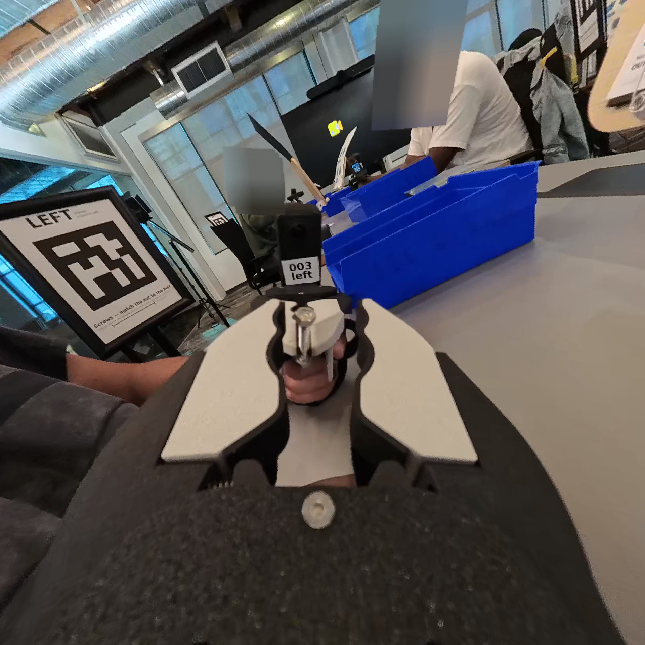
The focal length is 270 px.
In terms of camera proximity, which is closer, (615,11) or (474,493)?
(474,493)

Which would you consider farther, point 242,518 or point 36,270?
point 36,270

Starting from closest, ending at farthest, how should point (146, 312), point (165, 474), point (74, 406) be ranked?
1. point (165, 474)
2. point (74, 406)
3. point (146, 312)

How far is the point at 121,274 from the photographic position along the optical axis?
0.596 m

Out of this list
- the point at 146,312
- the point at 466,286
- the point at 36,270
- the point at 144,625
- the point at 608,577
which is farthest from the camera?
the point at 146,312

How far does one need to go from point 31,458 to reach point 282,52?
18.196 ft

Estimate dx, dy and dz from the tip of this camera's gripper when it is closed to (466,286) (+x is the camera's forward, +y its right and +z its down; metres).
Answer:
(0.226, 0.197, -0.039)

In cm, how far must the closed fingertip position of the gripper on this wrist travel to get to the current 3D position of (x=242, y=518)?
10.6

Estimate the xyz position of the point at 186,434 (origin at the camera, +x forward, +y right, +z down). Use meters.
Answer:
(0.066, -0.033, 0.027)

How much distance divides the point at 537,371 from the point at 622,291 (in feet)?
0.405

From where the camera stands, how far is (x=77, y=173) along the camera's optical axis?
3.599 m

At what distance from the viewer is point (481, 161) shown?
1.141m

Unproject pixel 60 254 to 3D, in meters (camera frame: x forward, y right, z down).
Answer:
(0.519, -0.502, -0.131)

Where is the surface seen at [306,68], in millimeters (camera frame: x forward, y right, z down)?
(4163, -251, -3915)

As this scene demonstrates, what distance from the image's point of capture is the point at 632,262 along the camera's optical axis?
0.886 feet

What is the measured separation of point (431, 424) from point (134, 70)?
5.149m

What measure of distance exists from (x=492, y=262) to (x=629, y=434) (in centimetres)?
28.9

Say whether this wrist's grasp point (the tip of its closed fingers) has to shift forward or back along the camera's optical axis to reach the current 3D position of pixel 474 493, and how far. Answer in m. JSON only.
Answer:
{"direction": "back", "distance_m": 0.088}

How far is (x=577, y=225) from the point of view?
37.4cm

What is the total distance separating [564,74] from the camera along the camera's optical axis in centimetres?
98.7

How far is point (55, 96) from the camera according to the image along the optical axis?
101.44 inches

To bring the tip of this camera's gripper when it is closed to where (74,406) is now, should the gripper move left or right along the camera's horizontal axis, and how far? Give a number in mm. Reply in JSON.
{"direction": "left", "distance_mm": 225}

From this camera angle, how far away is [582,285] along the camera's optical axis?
0.895 feet

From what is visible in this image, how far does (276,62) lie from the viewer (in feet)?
13.202

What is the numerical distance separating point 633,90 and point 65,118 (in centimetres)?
511.9

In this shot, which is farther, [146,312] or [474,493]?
[146,312]

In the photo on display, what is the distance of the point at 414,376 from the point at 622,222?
0.448 metres
